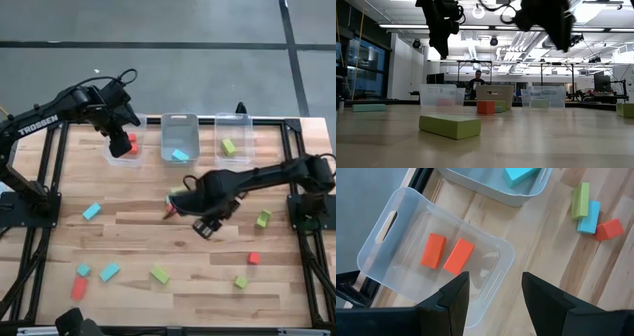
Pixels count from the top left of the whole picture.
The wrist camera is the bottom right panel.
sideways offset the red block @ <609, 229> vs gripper 21.4 centimeters right
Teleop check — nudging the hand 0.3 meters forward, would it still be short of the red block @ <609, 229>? no
